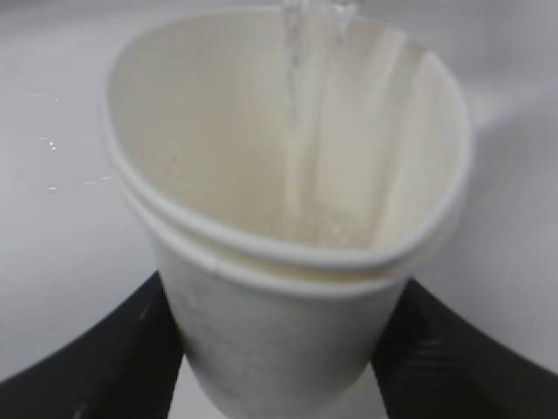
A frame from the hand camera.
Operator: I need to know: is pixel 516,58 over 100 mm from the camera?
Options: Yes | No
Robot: Yes
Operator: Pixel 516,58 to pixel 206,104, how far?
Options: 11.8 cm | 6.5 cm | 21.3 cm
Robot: 21.3 cm
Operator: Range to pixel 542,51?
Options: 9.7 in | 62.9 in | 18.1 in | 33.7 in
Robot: 9.7 in
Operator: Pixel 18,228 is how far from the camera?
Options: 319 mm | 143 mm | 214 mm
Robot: 214 mm
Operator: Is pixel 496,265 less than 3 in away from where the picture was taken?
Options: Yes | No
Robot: No
